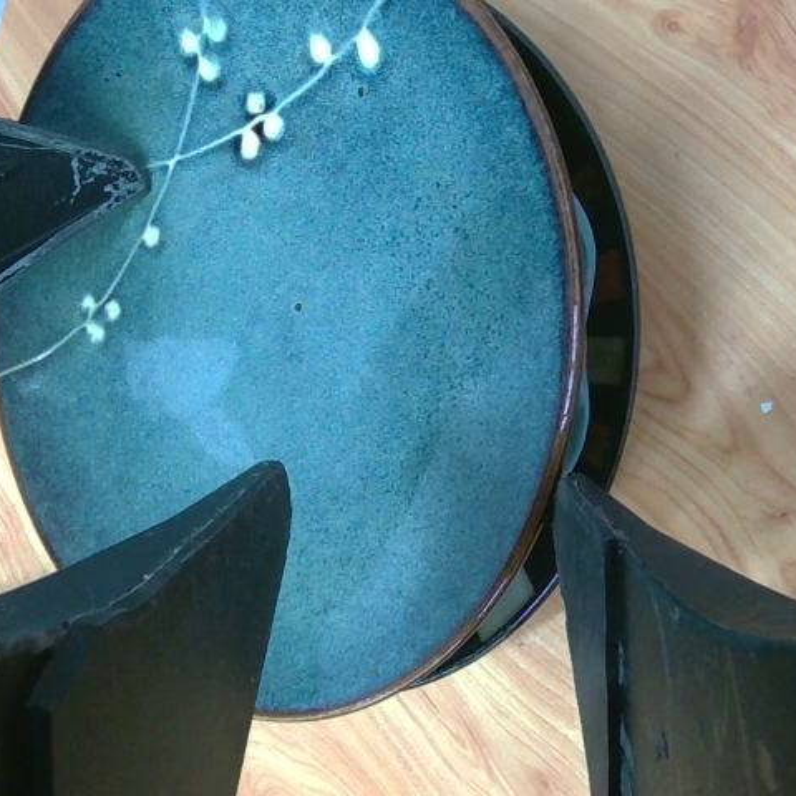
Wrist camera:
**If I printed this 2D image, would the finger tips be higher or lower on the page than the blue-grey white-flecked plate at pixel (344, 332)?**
In the 2D image, the finger tips appear lower than the blue-grey white-flecked plate at pixel (344, 332).

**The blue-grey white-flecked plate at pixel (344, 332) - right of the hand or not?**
No

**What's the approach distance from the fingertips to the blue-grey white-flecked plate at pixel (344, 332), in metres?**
The blue-grey white-flecked plate at pixel (344, 332): 0.052 metres.

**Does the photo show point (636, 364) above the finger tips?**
Yes.

